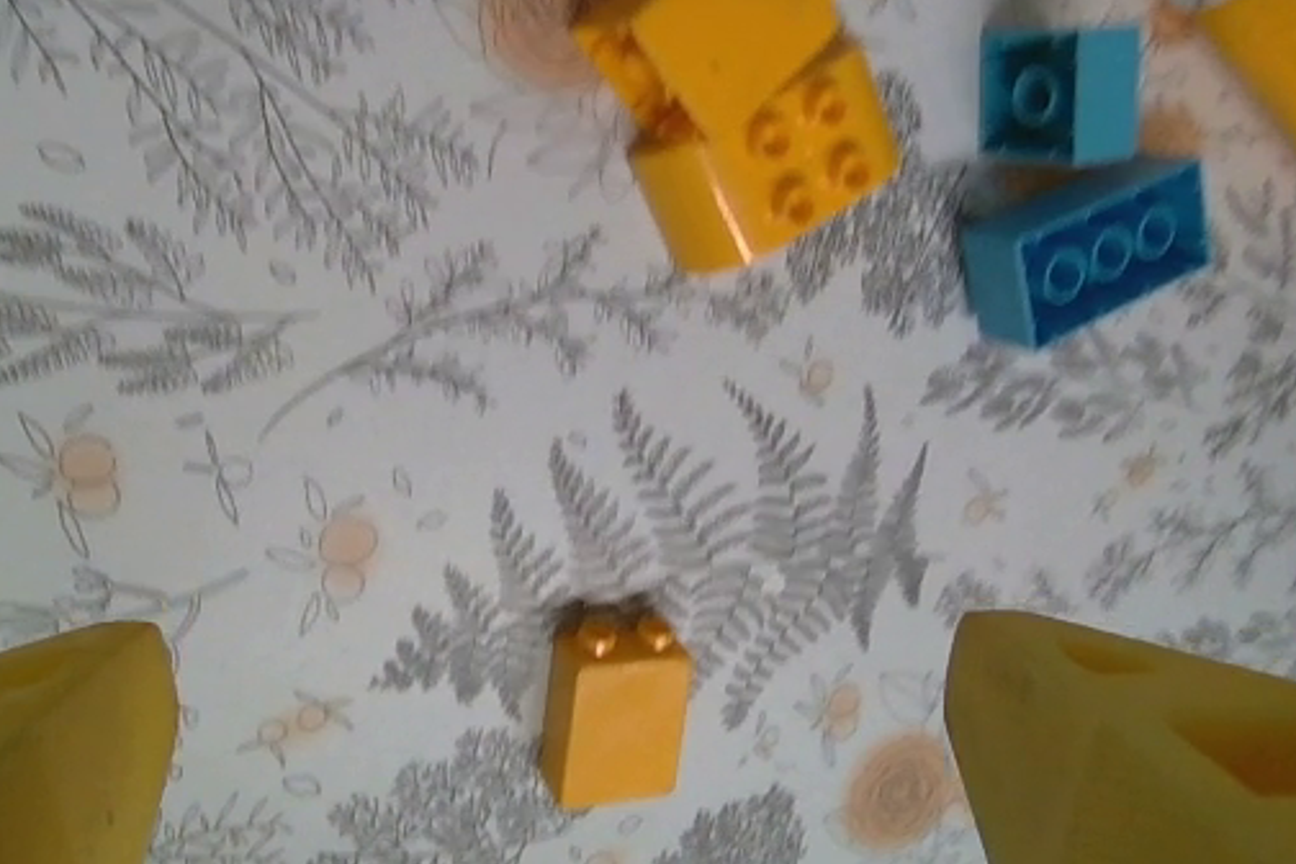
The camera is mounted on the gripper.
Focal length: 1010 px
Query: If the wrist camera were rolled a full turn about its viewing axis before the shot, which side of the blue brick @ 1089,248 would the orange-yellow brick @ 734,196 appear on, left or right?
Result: Left
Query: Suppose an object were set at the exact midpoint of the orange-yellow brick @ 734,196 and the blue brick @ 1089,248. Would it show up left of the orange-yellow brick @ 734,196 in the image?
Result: No
